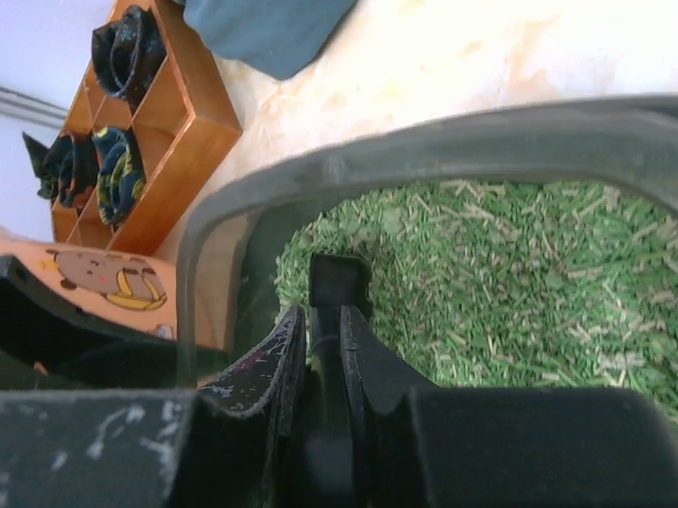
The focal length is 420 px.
depth of the granules at 509,287
Measure in inches. Reply in plain English.
Maybe 7.5 in.
Which is closer to where the photo was taken from, pixel 514,202 or pixel 123,193? Reply in plain English.
Pixel 514,202, I think.
camera to pixel 622,155 distance pls
Measure in inches. Reply in plain English.
That's 3.2 in.
Please give distance of the granules at 509,287 from pixel 332,453. Measure in inches. Reply in plain English.
5.5 in
Looking at this photo, what's the depth of pixel 306,473 in inches? Reply in plain English.
Looks like 3.0 in.
Is pixel 424,279 nearer to the point the photo was taken from than pixel 332,453? (yes/no)
No.
